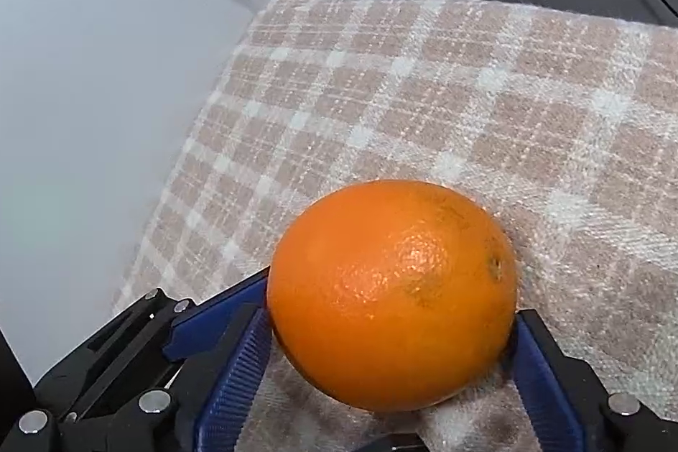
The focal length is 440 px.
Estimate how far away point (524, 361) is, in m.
0.100
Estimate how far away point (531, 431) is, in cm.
11.1
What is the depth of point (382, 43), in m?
0.207
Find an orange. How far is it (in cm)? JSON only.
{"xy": [390, 278], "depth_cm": 9.4}
